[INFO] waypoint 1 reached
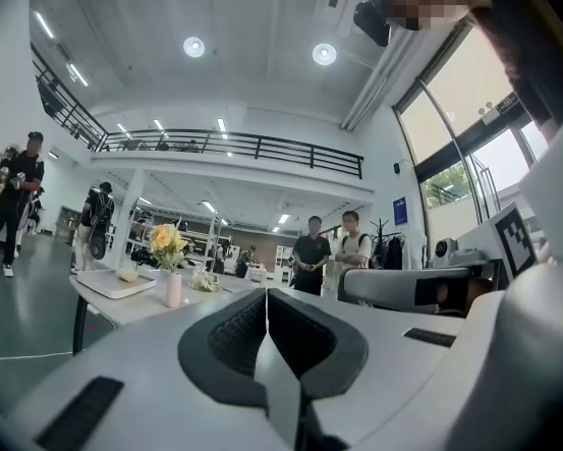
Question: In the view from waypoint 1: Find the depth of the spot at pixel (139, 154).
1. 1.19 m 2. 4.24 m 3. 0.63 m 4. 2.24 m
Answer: 4

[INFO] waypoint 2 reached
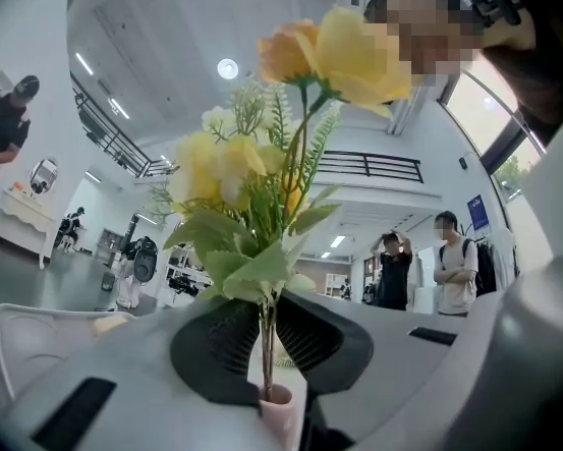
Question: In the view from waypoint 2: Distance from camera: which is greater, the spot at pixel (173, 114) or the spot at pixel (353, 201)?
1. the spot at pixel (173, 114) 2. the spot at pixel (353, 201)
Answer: 1

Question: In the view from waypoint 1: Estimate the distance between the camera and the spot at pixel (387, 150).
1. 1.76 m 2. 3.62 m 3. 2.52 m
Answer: 3

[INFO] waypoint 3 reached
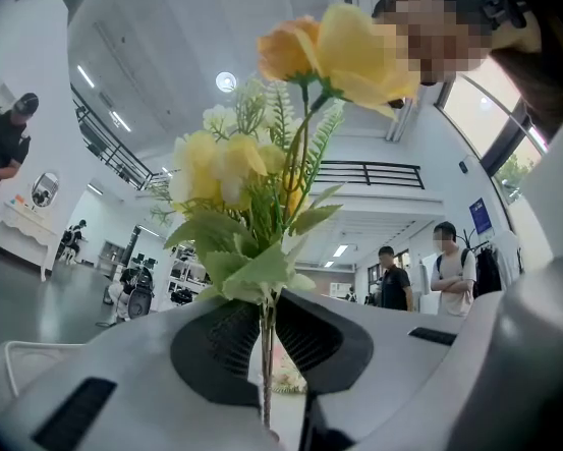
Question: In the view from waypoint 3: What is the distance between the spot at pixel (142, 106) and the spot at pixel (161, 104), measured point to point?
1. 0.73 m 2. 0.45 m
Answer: 1

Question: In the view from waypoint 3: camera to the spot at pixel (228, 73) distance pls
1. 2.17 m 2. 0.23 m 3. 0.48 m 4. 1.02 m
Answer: 1

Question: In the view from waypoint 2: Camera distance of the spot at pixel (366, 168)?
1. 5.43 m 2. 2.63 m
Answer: 2

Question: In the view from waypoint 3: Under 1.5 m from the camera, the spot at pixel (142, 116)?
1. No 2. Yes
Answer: 1

